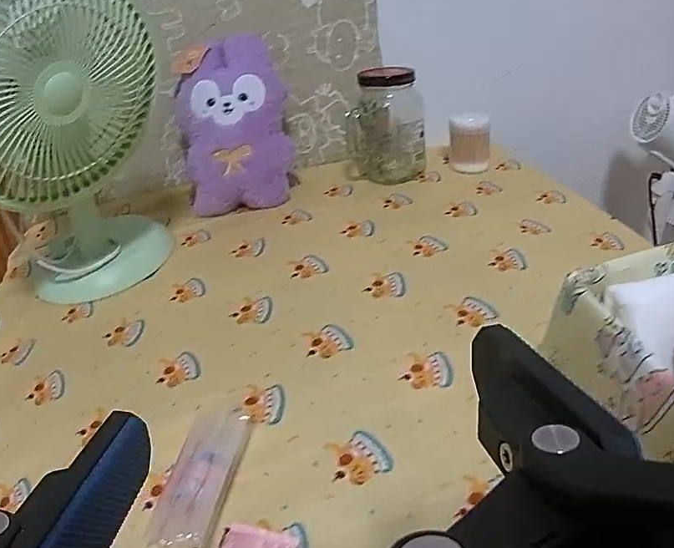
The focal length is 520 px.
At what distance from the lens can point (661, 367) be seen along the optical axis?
0.187 meters

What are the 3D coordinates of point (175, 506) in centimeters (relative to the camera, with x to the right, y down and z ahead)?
(-8.7, 12.4, 24.6)

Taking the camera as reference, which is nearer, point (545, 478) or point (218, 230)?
point (545, 478)

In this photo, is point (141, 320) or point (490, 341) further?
point (141, 320)

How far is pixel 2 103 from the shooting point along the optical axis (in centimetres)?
32.7

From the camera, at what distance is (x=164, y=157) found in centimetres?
66.7

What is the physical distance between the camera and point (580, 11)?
691mm

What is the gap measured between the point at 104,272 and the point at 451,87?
538mm

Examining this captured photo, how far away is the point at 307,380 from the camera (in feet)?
1.160

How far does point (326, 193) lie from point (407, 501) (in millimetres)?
439

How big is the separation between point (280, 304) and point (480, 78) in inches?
19.72

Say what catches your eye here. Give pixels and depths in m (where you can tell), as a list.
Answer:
- clear wrapped packet (203, 479)
- yellow tablecloth (343, 275): 0.468 m

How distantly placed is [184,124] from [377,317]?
1.189 feet

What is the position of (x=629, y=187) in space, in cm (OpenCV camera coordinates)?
(57.1, -17.0, 88.3)

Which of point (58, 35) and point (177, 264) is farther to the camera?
point (177, 264)

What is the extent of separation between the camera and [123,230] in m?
0.556

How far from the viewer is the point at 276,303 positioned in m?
0.440

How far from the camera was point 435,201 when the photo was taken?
1.911 ft
